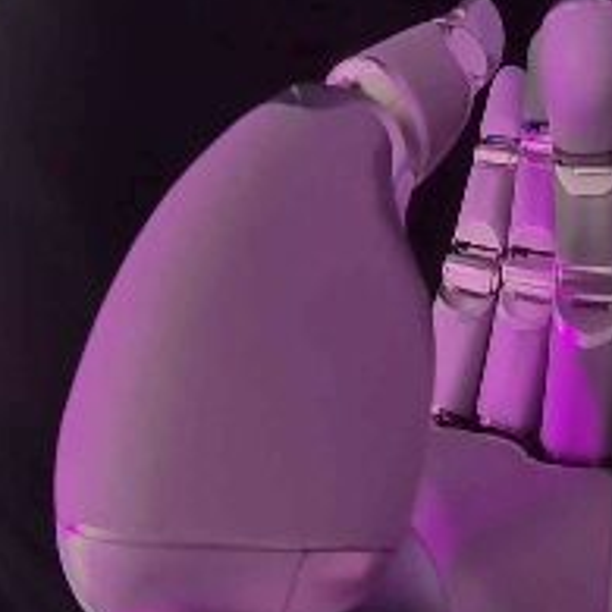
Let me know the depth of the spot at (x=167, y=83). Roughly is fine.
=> Around 72 cm
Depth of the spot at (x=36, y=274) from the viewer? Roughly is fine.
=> Around 82 cm
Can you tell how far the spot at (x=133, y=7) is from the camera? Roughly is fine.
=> Around 79 cm
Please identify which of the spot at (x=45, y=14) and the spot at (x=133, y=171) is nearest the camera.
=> The spot at (x=133, y=171)
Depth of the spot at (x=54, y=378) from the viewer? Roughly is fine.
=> Around 78 cm
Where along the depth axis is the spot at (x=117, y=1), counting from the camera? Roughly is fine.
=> Around 81 cm
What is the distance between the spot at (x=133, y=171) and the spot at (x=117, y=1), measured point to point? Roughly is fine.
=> Around 36 cm
